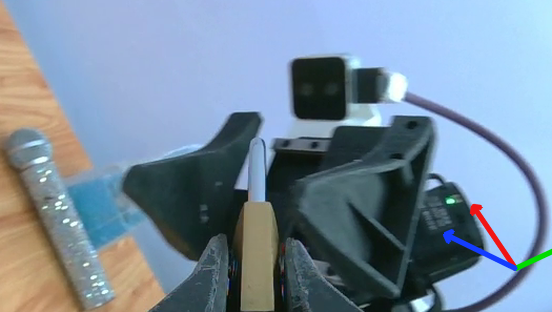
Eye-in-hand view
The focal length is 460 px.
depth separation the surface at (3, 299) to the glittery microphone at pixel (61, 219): 97 millimeters
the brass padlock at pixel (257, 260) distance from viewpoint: 116 millimeters
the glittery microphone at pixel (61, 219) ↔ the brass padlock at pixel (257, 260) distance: 488 millimeters
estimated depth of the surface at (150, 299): 687 millimeters
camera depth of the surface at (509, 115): 715 millimeters
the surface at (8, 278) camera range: 452 millimeters
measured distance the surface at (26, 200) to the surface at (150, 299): 252 millimeters
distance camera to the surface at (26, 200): 535 millimeters
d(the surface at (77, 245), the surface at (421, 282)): 404 millimeters
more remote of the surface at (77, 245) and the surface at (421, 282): The surface at (77, 245)
